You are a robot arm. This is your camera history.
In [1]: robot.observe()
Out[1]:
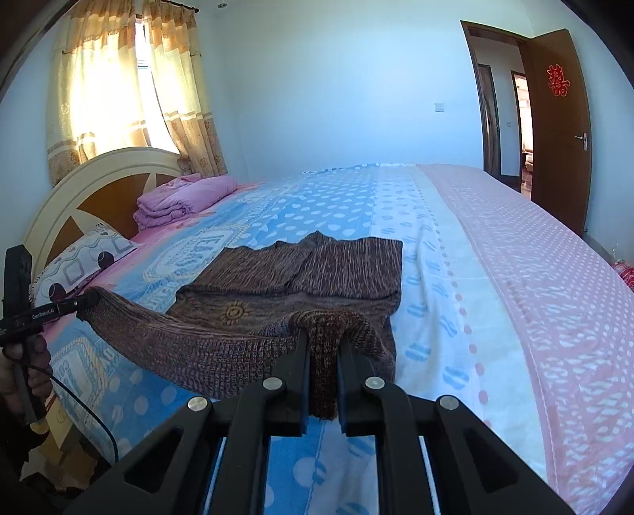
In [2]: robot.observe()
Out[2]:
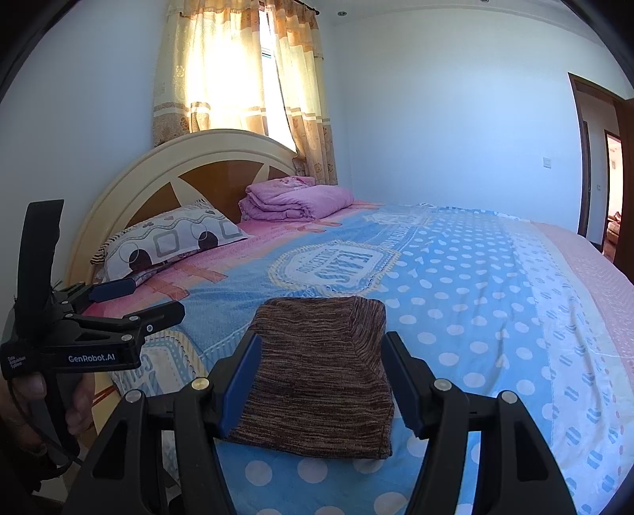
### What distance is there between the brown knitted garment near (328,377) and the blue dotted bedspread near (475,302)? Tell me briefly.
338 millimeters

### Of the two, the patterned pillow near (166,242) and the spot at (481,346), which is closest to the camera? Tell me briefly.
The spot at (481,346) sits closer.

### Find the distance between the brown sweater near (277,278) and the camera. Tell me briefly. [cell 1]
I'd estimate 417 millimeters.

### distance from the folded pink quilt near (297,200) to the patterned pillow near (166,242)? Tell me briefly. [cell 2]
They're about 655 millimeters apart.

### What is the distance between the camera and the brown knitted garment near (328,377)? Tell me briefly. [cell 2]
The camera is 260 millimeters from the brown knitted garment near (328,377).

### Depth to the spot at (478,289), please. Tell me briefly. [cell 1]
The spot at (478,289) sits about 307 millimeters away.

